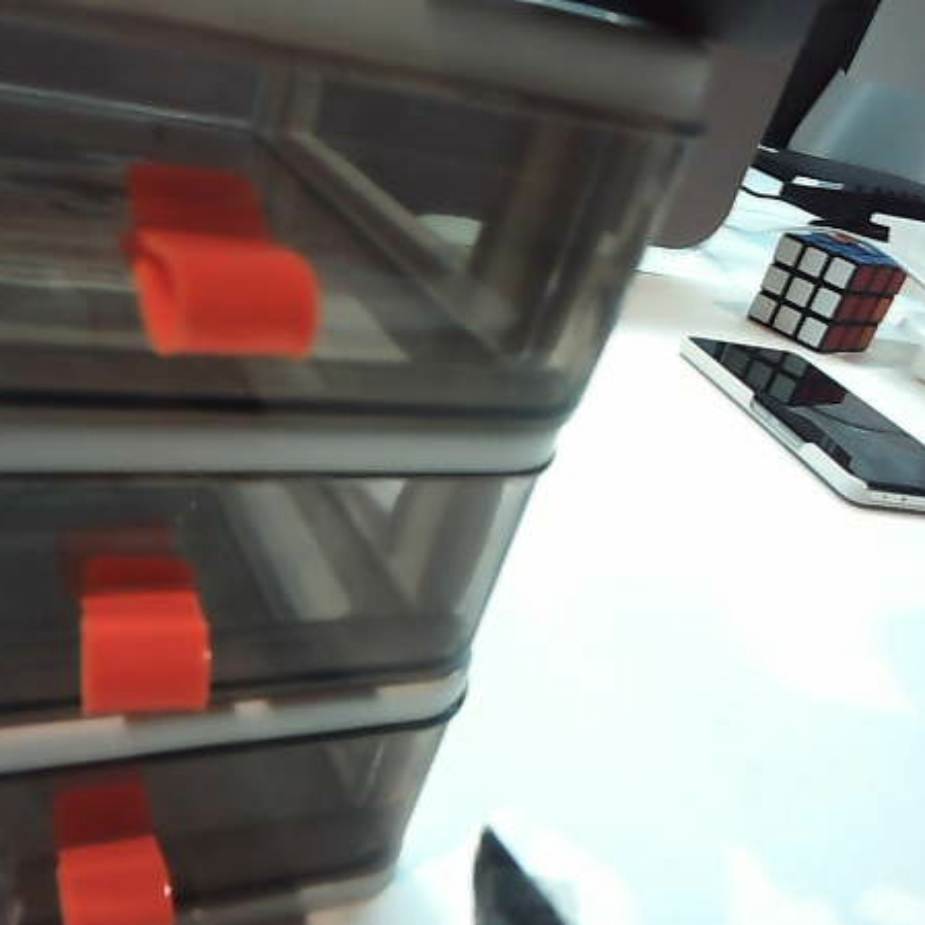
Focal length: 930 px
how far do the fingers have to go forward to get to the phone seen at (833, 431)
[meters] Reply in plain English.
Projected onto the approach axis, the distance from the fingertips to the phone seen at (833, 431) comes to 0.350m.
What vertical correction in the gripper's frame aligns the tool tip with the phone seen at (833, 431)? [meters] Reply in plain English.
The TCP, moving up or down in the gripper frame to center on the phone seen at (833, 431), needs to go 0.113m down.
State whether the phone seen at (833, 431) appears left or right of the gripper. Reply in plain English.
Aligning the TCP with the phone seen at (833, 431) requires a shift to the right.
